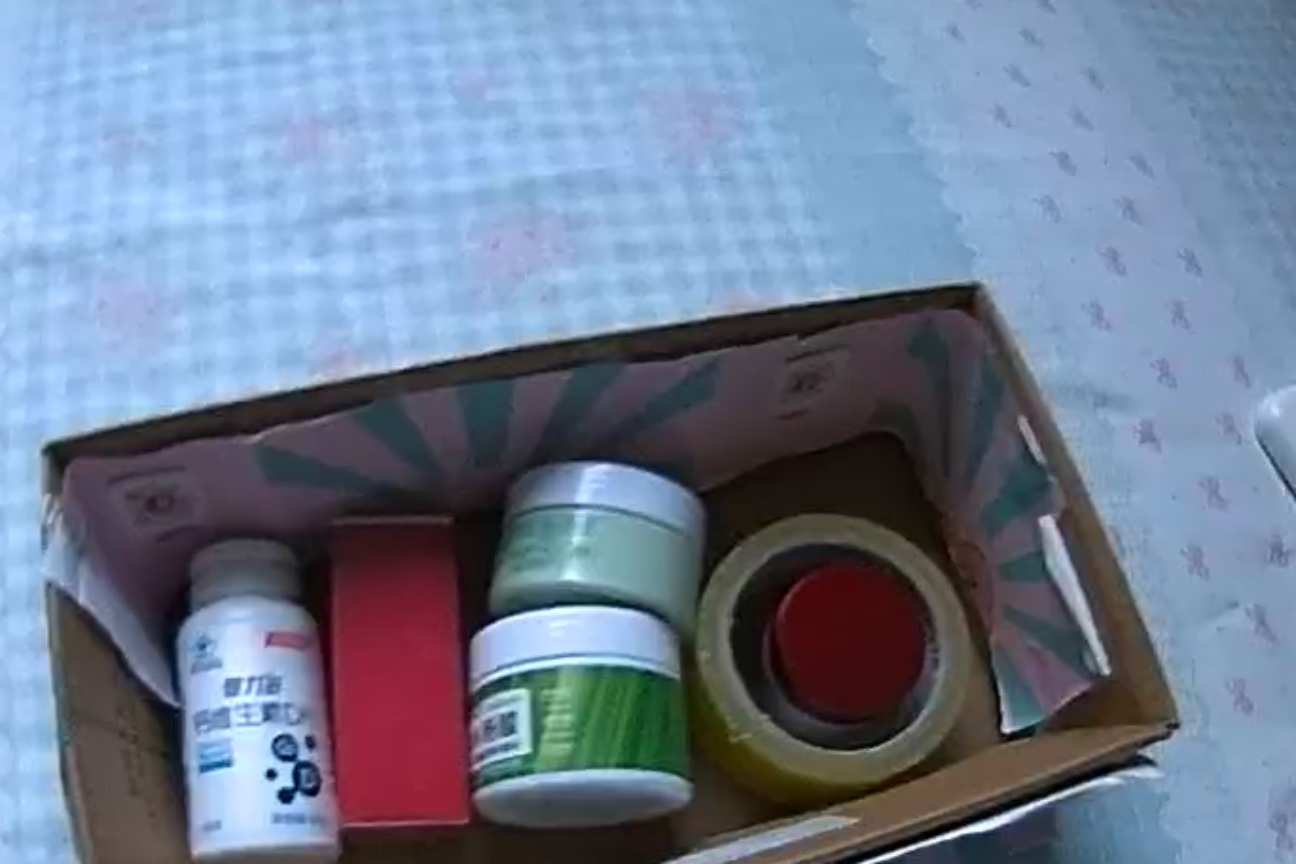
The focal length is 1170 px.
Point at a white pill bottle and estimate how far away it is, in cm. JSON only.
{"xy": [264, 811], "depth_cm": 33.1}
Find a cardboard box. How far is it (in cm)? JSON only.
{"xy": [400, 434], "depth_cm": 35.9}
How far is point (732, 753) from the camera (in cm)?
36.8
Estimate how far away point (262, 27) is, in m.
0.512
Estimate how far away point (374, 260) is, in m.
0.462
